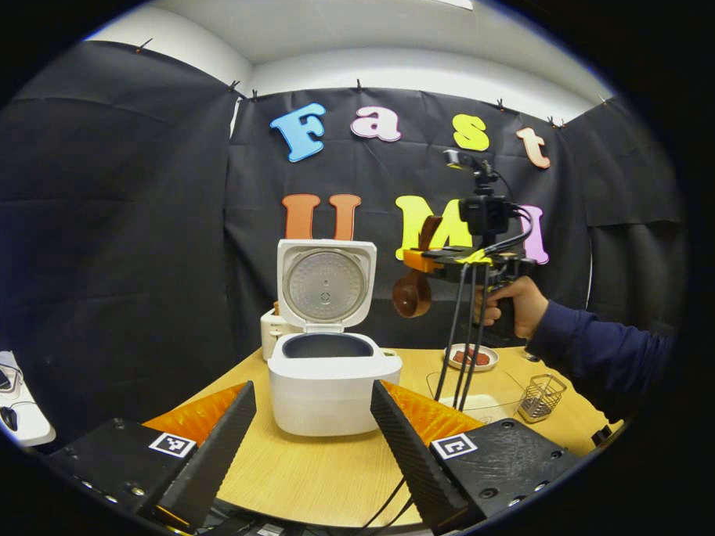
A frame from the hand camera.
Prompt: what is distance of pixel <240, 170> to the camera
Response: Approximately 1010 mm.

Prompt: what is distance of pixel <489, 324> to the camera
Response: Approximately 285 mm.

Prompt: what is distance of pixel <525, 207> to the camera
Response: Approximately 950 mm.

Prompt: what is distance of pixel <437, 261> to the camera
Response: Approximately 282 mm.

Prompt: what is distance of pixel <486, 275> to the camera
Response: Approximately 241 mm.

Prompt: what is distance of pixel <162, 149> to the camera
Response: Approximately 638 mm.

